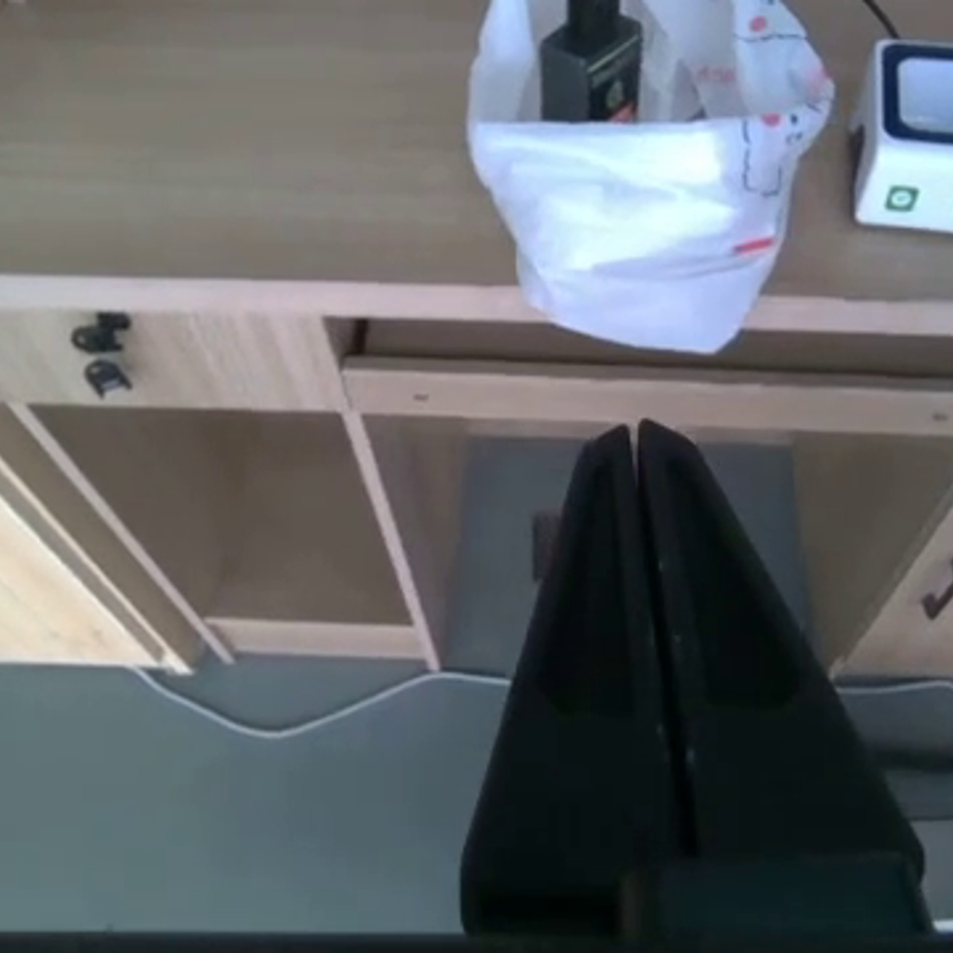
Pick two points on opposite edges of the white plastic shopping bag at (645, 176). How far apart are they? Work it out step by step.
True span ~ 18.4 cm
Opposite edges: (480, 176), (792, 176)
Span in the image = 792 - 480 = 312 px
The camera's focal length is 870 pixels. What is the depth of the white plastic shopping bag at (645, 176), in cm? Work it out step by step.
Distance = focal length * true span / span in the image = 870 * 18.4 / 312 = 51.3 cm
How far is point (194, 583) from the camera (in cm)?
102.7
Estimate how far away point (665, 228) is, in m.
0.472
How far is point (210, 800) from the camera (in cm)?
106.6
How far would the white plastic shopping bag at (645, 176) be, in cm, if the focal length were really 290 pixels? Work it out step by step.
Distance = focal length * true span / span in the image = 290 * 18.4 / 312 = 17.1 cm
